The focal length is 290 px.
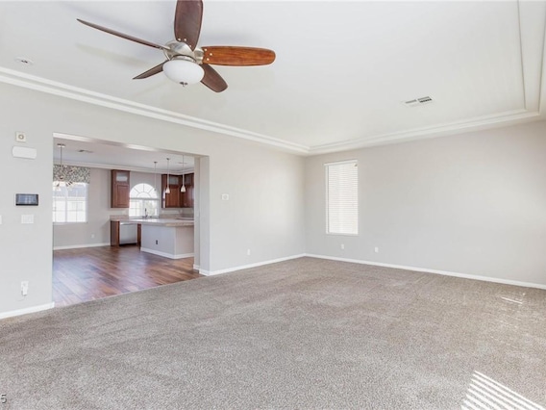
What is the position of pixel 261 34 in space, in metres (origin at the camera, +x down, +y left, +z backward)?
(-1.40, 0.09, -2.38)

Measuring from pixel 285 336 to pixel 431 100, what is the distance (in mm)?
3483

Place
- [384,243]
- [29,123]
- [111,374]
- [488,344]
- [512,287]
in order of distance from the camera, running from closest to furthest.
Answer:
[111,374] < [488,344] < [29,123] < [512,287] < [384,243]

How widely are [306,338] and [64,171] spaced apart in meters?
8.64

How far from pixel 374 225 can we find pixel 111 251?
22.9 feet

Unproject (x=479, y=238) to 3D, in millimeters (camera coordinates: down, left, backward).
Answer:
(567, -3514, -5112)

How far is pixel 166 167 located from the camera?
9.73 metres

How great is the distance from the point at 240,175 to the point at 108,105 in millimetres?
2733

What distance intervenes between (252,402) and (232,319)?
4.64 feet

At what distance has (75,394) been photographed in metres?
1.89

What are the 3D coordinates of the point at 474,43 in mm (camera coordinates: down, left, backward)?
(-1401, -1747, -2601)

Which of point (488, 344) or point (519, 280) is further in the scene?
point (519, 280)

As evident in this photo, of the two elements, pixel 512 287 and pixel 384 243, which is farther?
pixel 384 243

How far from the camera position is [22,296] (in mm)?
3302

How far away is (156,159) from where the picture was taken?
316 inches

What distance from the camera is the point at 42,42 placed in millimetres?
2396

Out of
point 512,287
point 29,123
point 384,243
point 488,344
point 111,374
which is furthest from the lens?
point 384,243

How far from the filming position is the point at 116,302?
3750mm

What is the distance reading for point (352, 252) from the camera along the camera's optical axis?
6625mm

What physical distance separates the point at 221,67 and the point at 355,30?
1.29 m

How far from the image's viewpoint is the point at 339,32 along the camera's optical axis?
2.38 meters

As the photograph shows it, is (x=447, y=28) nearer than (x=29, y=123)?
Yes

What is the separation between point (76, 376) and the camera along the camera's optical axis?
2.09 m
